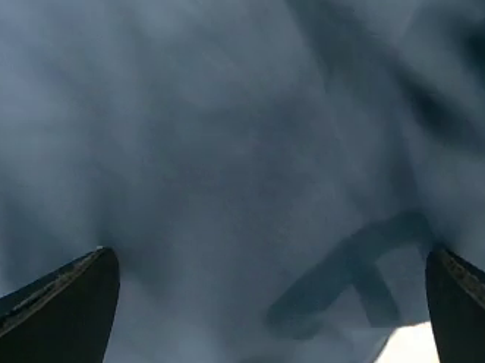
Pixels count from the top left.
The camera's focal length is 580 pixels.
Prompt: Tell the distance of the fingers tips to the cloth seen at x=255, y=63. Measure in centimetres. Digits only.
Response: 5.0

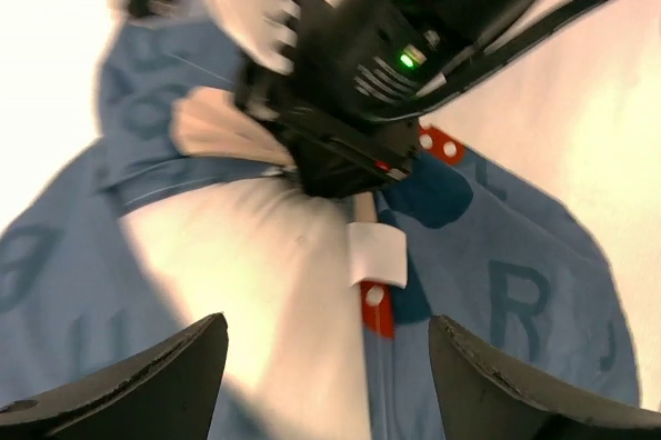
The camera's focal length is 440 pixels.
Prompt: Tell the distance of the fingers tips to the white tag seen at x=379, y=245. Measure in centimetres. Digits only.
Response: 9.1

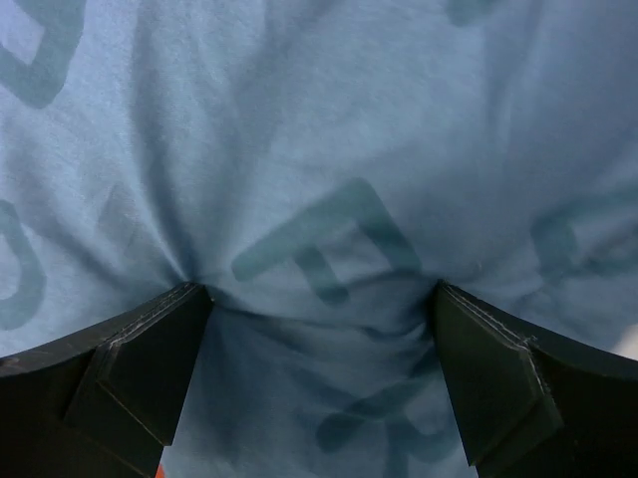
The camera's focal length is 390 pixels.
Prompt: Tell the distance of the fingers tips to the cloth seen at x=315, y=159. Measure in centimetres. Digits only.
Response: 5.3

